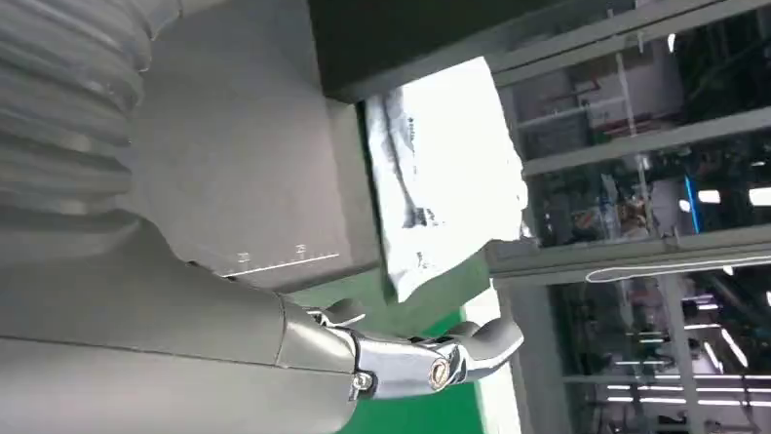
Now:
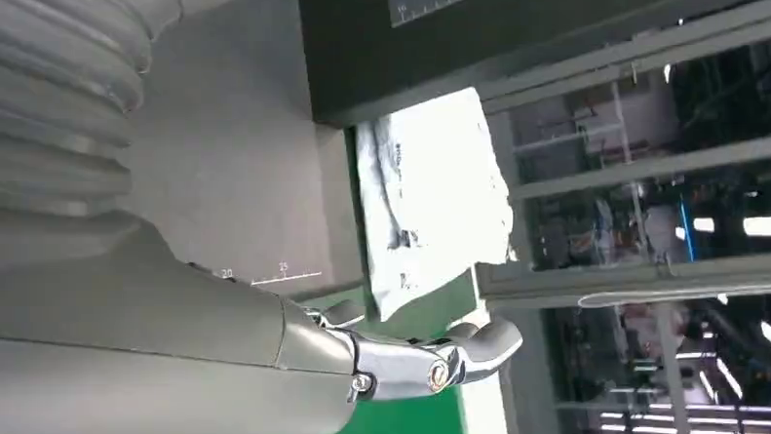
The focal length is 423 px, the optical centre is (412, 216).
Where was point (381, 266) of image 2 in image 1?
[396, 246]
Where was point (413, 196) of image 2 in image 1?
[428, 172]
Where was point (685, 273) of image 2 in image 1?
[691, 246]
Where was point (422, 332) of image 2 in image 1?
[435, 315]
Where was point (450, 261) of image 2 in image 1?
[467, 239]
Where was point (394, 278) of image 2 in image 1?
[410, 258]
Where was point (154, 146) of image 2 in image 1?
[161, 124]
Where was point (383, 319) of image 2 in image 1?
[400, 300]
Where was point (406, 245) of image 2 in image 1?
[422, 223]
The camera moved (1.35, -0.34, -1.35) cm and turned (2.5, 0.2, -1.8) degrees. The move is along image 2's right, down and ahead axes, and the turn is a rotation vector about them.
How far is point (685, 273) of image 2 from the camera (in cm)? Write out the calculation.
Same point in image 1: (691, 246)
Lens distortion: small
With the camera's turn undone = (691, 246) rotated by (-2.5, -0.2, 1.8) degrees = (689, 273)
Shift in x = 689 - 685 = 4 px, too small to triangulate
Depth by eye ~ 193.3 cm
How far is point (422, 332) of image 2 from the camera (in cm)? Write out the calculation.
Same point in image 1: (435, 315)
Lens distortion: small
With the camera's turn undone = (435, 315) rotated by (-2.5, -0.2, 1.8) degrees = (430, 335)
Shift in x = 430 - 422 = 8 px, too small to triangulate
Depth by eye ~ 52.4 cm
